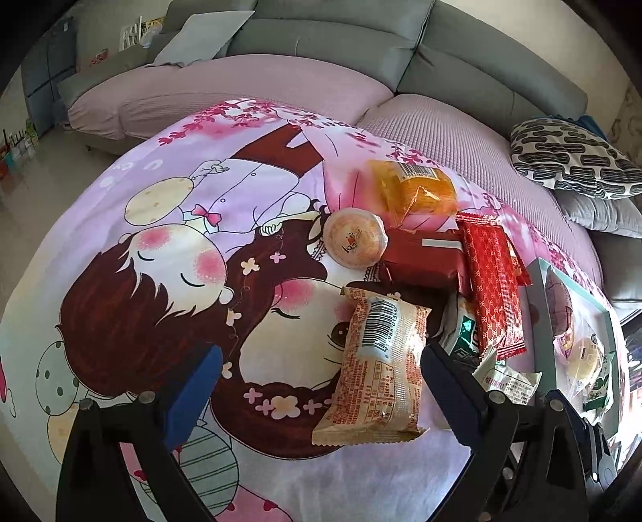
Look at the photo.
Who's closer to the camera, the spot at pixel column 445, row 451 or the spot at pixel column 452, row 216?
Pretty sure it's the spot at pixel column 445, row 451.
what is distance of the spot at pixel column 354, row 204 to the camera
221 mm.
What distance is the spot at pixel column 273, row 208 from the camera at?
It's 197 mm away.
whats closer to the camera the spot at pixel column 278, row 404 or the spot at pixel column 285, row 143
The spot at pixel column 278, row 404 is closest.
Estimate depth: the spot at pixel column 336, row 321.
The spot at pixel column 336, row 321 sits about 165 mm away.
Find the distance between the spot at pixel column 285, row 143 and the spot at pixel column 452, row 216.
Just about 208 mm.
